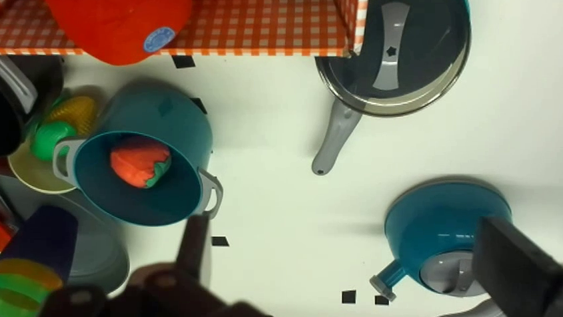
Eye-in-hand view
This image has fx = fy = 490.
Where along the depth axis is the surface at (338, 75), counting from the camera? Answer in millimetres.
About 400 millimetres.

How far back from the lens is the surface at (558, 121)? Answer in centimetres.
About 45.3 centimetres.

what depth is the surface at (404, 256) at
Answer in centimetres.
About 51.5 centimetres.

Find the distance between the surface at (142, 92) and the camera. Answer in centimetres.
About 42.6 centimetres.

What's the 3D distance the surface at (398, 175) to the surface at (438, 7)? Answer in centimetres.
About 18.9 centimetres.

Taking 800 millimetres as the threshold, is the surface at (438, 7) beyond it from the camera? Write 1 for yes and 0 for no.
0

